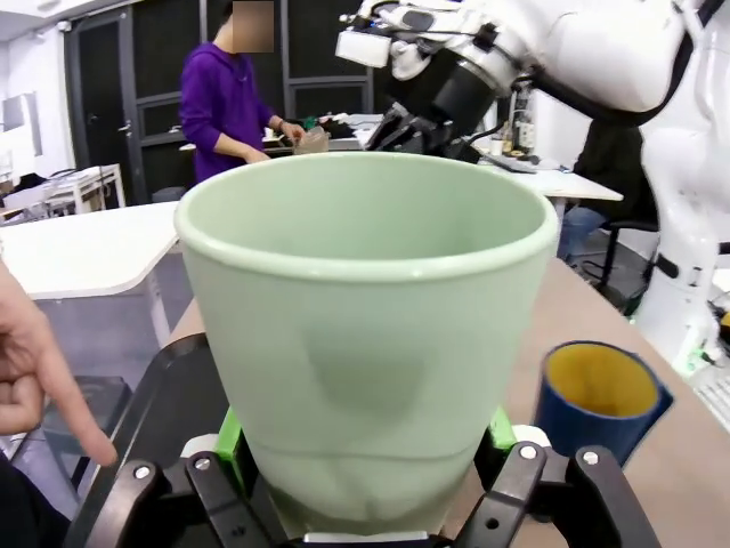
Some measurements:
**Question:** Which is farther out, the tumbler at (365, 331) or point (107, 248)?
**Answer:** point (107, 248)

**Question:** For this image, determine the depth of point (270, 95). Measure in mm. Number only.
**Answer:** 4049

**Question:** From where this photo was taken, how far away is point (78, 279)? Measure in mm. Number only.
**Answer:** 633

